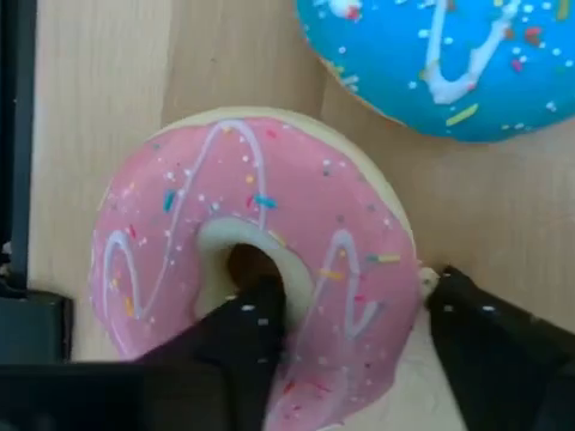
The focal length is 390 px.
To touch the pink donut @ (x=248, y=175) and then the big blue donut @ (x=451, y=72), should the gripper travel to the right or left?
right
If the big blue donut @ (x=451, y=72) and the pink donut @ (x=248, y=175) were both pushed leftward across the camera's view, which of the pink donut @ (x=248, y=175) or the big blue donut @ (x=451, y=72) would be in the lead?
the pink donut
